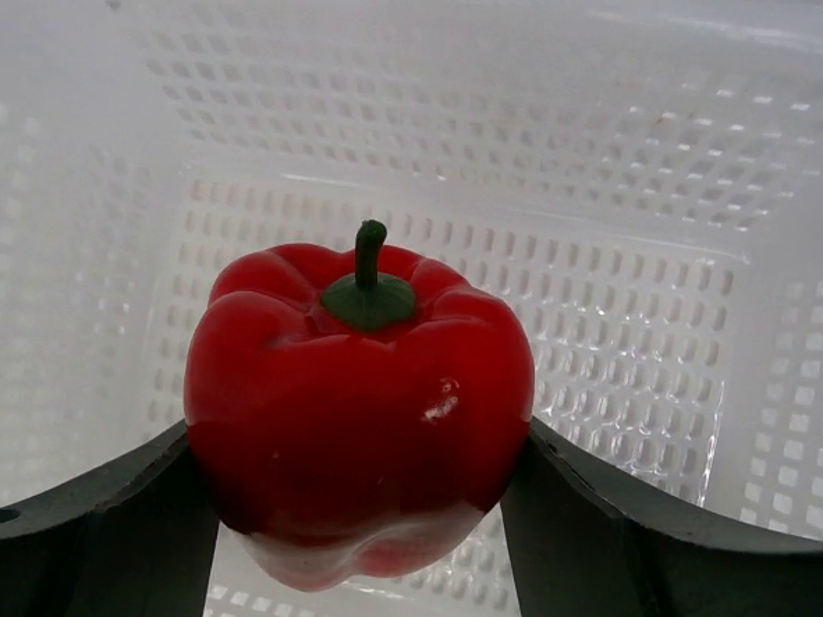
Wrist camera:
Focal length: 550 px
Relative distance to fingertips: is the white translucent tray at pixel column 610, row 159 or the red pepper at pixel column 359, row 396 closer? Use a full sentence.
Of the white translucent tray at pixel column 610, row 159 and the red pepper at pixel column 359, row 396, the one with less distance to the fingertips is the red pepper.
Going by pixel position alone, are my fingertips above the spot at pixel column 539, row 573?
Yes.
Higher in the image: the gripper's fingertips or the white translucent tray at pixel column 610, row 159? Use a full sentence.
The white translucent tray at pixel column 610, row 159 is higher in the image.
